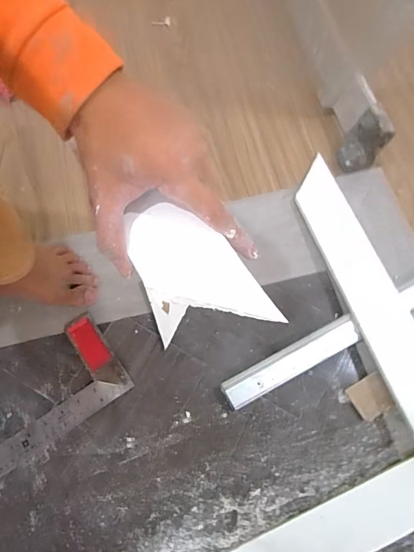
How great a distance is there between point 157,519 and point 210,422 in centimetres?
13.6

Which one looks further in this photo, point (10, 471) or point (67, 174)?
point (67, 174)

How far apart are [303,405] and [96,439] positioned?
0.939 feet

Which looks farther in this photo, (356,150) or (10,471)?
(356,150)

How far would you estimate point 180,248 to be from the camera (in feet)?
0.96

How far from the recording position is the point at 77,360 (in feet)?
1.70

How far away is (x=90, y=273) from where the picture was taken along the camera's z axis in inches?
22.42

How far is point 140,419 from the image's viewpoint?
49.2 cm

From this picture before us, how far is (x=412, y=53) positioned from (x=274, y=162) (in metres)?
0.36

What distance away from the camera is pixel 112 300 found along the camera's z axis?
565 millimetres

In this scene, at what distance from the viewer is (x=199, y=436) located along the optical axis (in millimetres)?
489

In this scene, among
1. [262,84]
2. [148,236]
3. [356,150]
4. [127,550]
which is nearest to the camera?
[148,236]

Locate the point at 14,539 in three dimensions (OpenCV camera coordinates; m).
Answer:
(-0.243, 0.332, 0.429)

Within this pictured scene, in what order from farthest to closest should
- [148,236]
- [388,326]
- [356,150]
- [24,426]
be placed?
[356,150]
[388,326]
[24,426]
[148,236]

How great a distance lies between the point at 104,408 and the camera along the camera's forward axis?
1.618ft

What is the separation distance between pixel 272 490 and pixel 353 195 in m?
0.47

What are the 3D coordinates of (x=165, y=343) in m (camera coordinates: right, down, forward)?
(-0.062, 0.102, 0.530)

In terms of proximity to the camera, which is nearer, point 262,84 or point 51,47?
point 51,47

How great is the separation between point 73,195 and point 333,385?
20.27 inches

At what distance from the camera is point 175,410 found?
1.640ft

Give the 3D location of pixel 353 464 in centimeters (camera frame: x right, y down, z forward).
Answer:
(18.9, 25.1, 47.9)

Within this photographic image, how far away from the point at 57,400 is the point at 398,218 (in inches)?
23.44

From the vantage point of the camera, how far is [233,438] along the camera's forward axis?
49.0 centimetres
